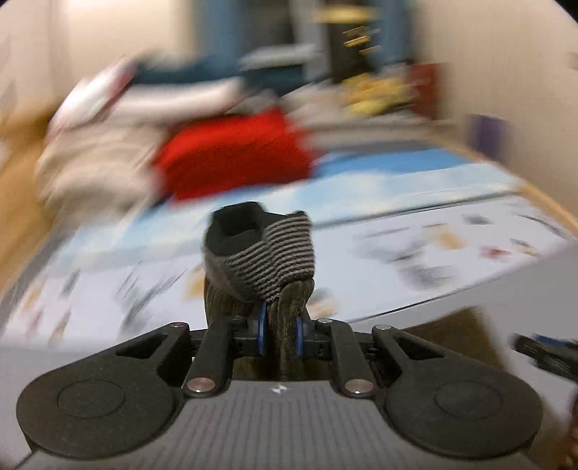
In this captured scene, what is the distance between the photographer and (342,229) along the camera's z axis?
713 millimetres

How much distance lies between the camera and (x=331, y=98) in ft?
6.051

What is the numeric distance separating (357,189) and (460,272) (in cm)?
47.5

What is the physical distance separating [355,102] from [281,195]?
98.6 centimetres

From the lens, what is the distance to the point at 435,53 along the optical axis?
1228mm

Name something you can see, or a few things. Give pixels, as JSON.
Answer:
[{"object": "grey-and-black striped waistband", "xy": [269, 253]}]

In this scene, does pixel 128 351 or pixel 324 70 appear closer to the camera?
pixel 128 351

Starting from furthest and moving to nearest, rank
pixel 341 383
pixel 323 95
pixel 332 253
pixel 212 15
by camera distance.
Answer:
pixel 323 95 > pixel 212 15 > pixel 332 253 > pixel 341 383

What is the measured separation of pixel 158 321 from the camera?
19.89 inches

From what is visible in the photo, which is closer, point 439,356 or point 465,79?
point 439,356

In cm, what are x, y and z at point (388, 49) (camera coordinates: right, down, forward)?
(81.7, -148.0, 156.0)

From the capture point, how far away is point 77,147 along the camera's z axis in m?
0.826

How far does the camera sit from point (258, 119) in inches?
36.45

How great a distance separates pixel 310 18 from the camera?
1696 mm

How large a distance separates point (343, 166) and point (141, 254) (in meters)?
0.839

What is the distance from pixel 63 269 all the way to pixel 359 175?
1135mm

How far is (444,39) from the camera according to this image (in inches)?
42.57

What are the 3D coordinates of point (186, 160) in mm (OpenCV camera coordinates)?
(-333, -286, 873)
